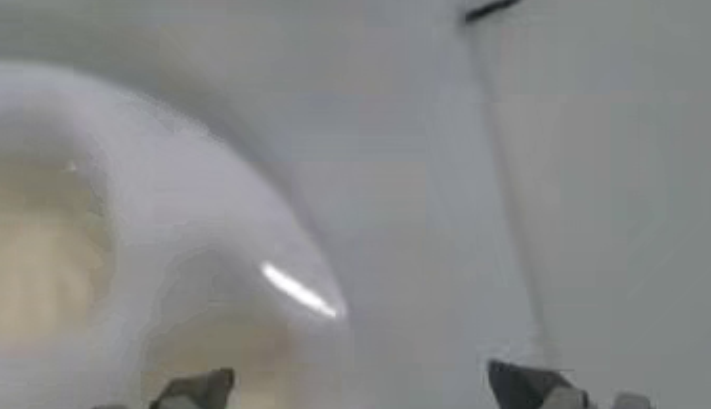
lens-to-point (246, 183) distance (cm) = 36.3
closest between point (328, 263) and point (544, 231) = point (328, 263)
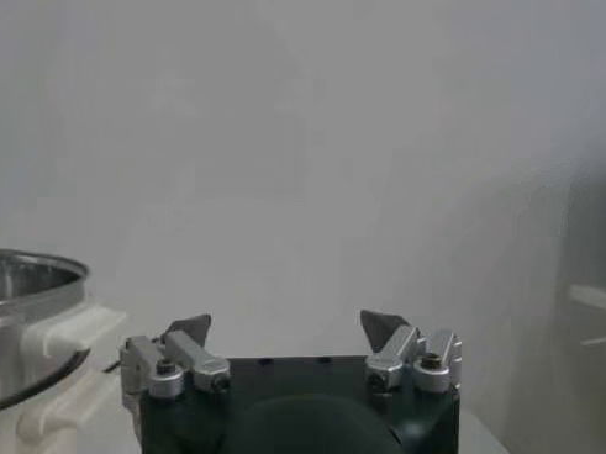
lens-to-point (484, 394) distance (cm) = 65.3
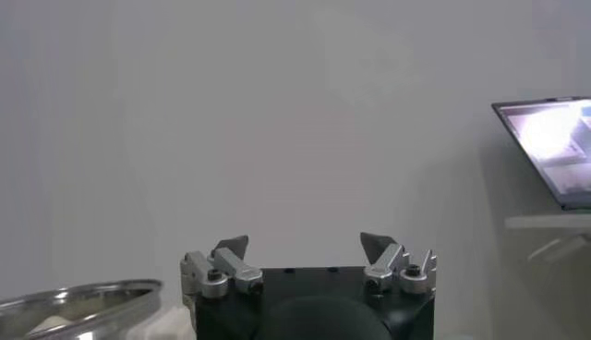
lens-to-point (258, 246) distance (cm) = 62.3
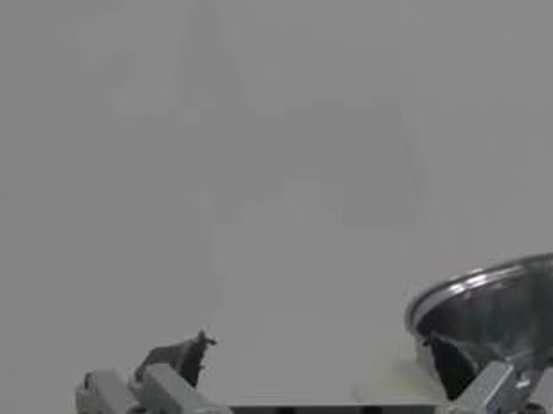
lens-to-point (15, 168) distance (cm) = 60.3
